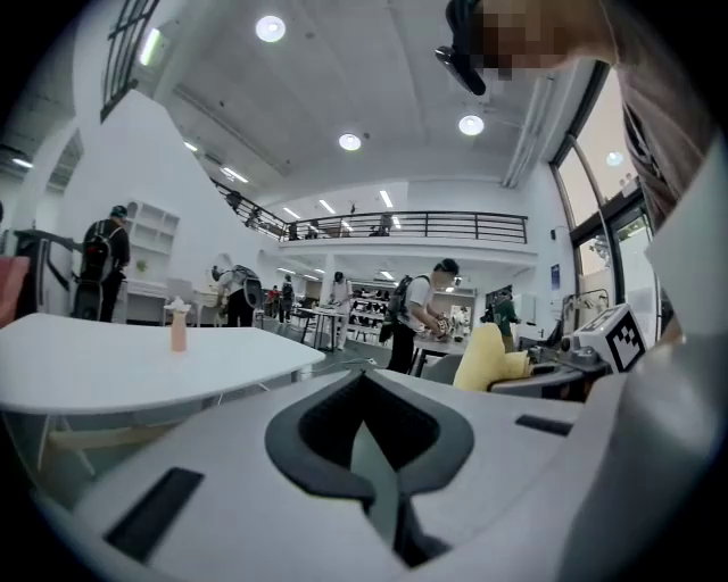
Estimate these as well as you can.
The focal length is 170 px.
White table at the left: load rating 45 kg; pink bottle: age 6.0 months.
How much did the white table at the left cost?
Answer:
Can't tell from the photo.
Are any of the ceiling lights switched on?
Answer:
Yes, several are lit.
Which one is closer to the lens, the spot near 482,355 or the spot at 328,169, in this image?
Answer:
spot near 482,355
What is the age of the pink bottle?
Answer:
The pink bottle's age is given as 6.0 months.
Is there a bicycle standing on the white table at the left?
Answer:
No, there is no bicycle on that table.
